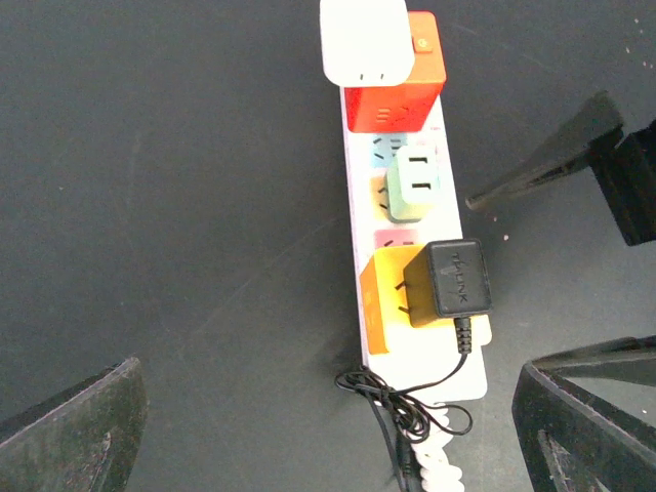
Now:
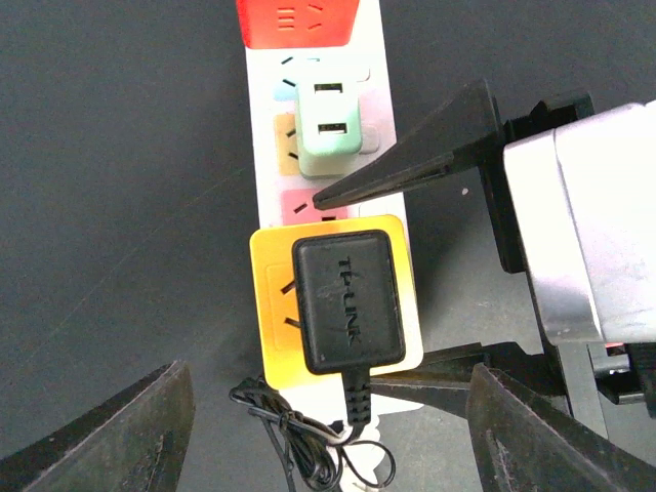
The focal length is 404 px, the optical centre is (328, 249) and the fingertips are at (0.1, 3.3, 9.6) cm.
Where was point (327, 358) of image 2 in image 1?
[449, 308]
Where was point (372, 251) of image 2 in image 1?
[472, 249]
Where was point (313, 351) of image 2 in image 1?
[440, 303]
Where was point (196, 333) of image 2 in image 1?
[303, 338]
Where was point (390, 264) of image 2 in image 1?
[481, 258]
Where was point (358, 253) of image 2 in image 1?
[463, 250]
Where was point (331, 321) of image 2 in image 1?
[450, 288]
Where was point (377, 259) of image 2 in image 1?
[475, 254]
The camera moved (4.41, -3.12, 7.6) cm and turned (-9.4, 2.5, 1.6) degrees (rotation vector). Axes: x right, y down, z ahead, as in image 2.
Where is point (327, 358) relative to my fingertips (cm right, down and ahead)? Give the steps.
Match in image 1: (449, 308)
Lens distortion: small
Corrected for the turn = (449, 308) rotated by (9.4, -2.5, -1.6) degrees = (430, 238)
Disparity in y = 238 − 358 = -120 px
Pixels from centre = 238 − 249 = -11 px
Depth = (focal length × move down − pixels from centre × move ahead) ÷ disparity = (404 × (-3.12) − (-11) × 7.6) ÷ (-120) = (-1260.48 − (-83.6)) ÷ (-120) = -1176.88 ÷ (-120) = 9.8 cm
Right of the camera = (x − centre x) × depth ÷ focal length = (327 − 328) × 9.8 ÷ 404 = 0.0 cm
Down from the camera = (y − centre y) × depth ÷ focal length = (358 − 249) × 9.8 ÷ 404 = 2.6 cm
Offset = (right, down, depth) − fingertips = (0.0, 2.6, 9.8) − (0.1, 3.3, 9.6) = (-0.1, -0.7, 0.2) cm
Between the fingers? maybe
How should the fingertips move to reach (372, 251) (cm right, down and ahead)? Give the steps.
Match in image 1: (472, 249)
Lens distortion: small
Corrected for the turn = (472, 249) rotated by (9.4, -2.5, -1.6) degrees = (453, 179)
Disparity in x = 453 − 372 = 81 px
Pixels from centre = 453 − 328 = 125 px
Depth = (focal length × move right − pixels from centre × move ahead) ÷ disparity = (404 × 4.41 − 125 × 7.6) ÷ 81 = (1781.64 − 950) ÷ 81 = 831.64 ÷ 81 = 10.3 cm
Right of the camera = (x − centre x) × depth ÷ focal length = (372 − 328) × 10.3 ÷ 404 = 1.1 cm
Down from the camera = (y − centre y) × depth ÷ focal length = (251 − 249) × 10.3 ÷ 404 = 0.1 cm
Offset = (right, down, depth) − fingertips = (1.1, 0.1, 10.3) − (0.1, 3.3, 9.6) = (1.0, -3.2, 0.7) cm
Between the fingers? no
